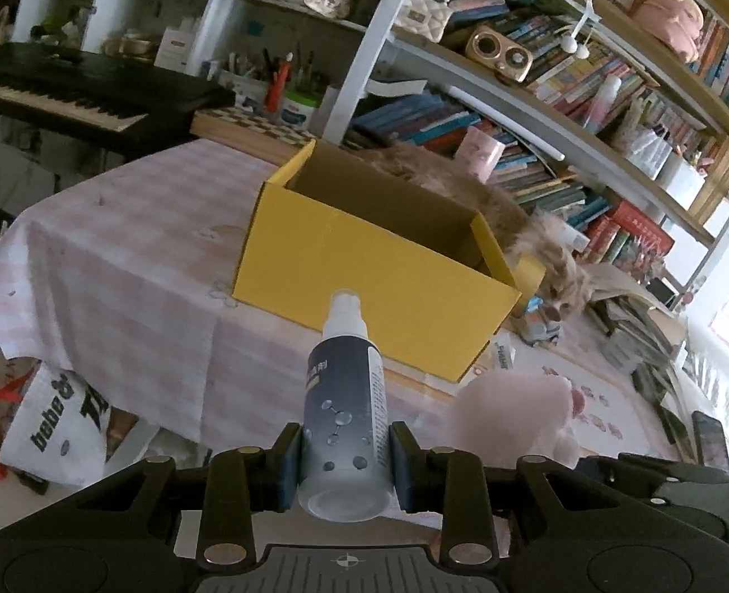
what's the real distance the keyboard at pixel <69, 95> to the dark spray bottle at pixel <346, 408>
It comes to 920 mm.
how much behind the dark spray bottle at pixel <346, 408> is the keyboard at pixel <69, 95>
Approximately 508 mm.
In this image, which is closer: the point at <279, 28> or the point at <112, 233>?
The nearer one is the point at <112, 233>.
Find which of the point at <402, 461> and the point at <166, 0> lies farther from the camera.
The point at <166, 0> is farther.
Which sits in front relative to the camera, the point at <265, 86> or the point at <378, 374>?
The point at <378, 374> is in front.
Give the depth of the point at <228, 46> relative to the camera.
938 mm from the camera.
